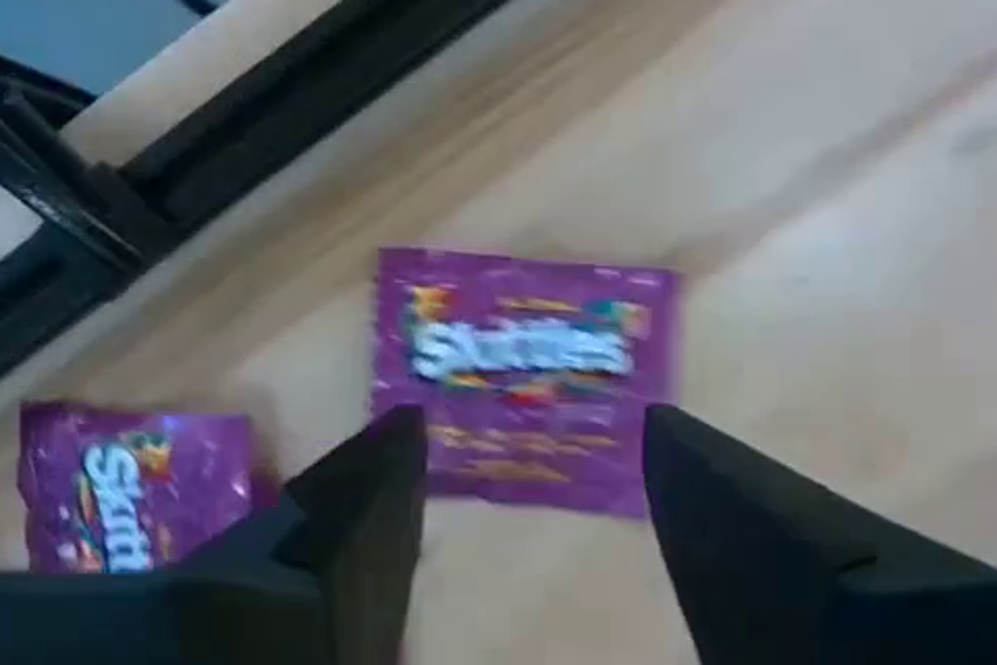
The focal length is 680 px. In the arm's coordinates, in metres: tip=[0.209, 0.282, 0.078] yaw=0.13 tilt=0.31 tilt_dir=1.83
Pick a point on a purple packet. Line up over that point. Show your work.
Purple packet: at (522, 343)
Going straight down, the gripper lands at: (531, 378)
Error right in the picture ≈ -0.003 m
Error up in the picture ≈ 0.010 m
Picture right, in the arm's axes = (cos(yaw), sin(yaw)) = (cos(0.13), sin(0.13)) = (0.992, 0.130)
Picture up, in the arm's axes = (-sin(yaw), cos(yaw)) = (-0.130, 0.992)
Move = error right × picture right + error up × picture up = -0.003 × (0.992, 0.130) + 0.010 × (-0.130, 0.992) = (-0.004, 0.010) m
New position = tip + move = (0.209, 0.282) + (-0.004, 0.010) = (0.205, 0.292) m
Length of the move = √((-0.004)² + 0.010²) = 0.011 m
Lined up to begin with (within 0.02 m)? 0.011 < 0.02, so yes
